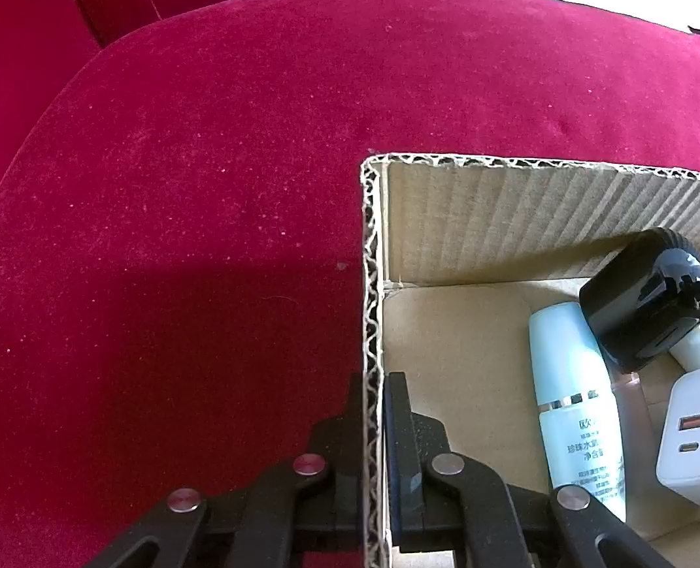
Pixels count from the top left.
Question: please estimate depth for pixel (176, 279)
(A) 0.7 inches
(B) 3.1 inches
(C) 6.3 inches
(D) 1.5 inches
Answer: C

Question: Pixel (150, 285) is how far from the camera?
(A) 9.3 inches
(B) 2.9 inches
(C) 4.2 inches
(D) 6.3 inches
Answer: D

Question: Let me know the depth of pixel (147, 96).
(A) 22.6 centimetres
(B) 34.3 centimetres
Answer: A

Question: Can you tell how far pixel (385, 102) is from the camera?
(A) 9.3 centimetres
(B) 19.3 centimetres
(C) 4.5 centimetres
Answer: B

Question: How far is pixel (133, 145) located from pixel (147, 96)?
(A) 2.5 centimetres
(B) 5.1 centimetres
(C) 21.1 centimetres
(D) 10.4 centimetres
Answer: B

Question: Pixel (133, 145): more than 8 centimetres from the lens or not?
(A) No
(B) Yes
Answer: B

